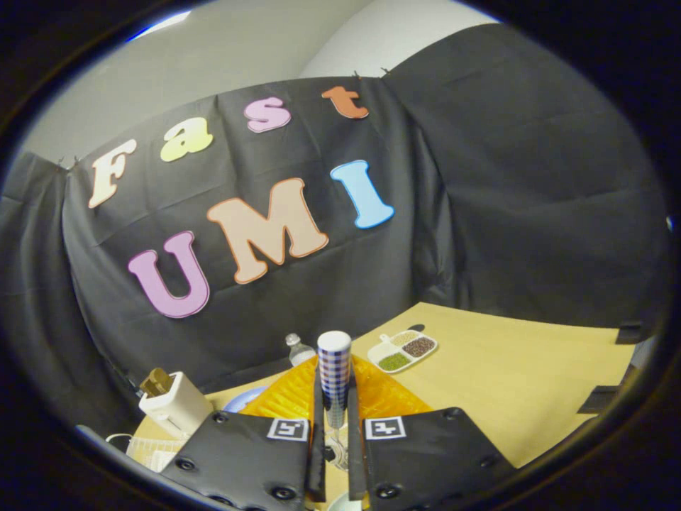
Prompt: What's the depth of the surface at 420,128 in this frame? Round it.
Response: 88 centimetres

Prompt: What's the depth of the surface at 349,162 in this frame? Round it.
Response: 90 centimetres

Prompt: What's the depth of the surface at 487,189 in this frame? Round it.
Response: 74 centimetres

